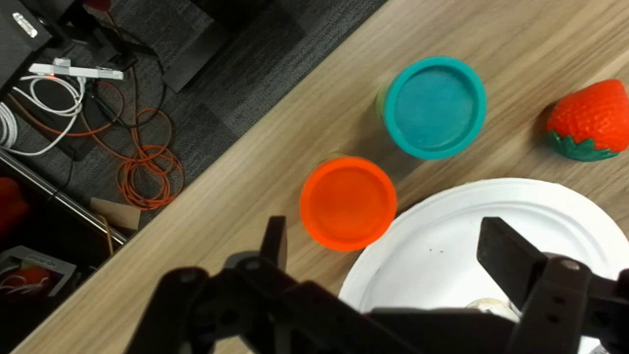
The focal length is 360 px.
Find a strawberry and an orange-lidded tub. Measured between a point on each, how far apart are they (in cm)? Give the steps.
Strawberry: pixel (592, 120), depth ≈ 20.2 cm
Orange-lidded tub: pixel (347, 203), depth ≈ 19.3 cm
Difference across the image ≈ 14.5 cm
Depth difference = 20.2 − 19.3 = 0.9 cm
Total distance = √(difference across the image² + depth difference²) = √(14.5² + 0.9²) = 14.5 cm
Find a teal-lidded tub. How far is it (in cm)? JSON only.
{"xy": [435, 108], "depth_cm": 18.4}
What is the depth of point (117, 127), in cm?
126.8
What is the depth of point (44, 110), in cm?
123.9
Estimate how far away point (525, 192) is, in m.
0.232
